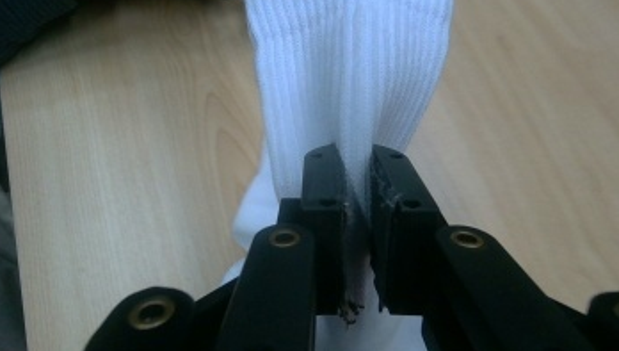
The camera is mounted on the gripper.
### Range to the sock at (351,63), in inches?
Around 4 in.

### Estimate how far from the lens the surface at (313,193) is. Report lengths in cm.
Around 8 cm.

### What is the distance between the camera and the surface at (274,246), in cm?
Around 7 cm.

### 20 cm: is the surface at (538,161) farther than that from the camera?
Yes.

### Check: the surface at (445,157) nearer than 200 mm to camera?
No.

